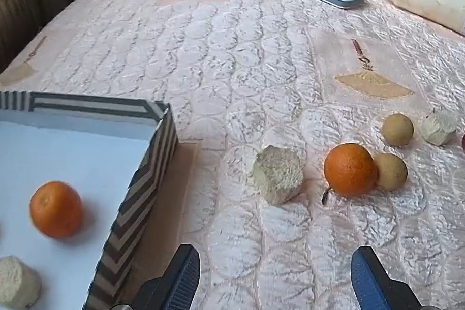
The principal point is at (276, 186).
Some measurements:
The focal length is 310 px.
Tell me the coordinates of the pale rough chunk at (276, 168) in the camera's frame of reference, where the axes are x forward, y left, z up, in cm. (18.1, -0.2, 0.6)
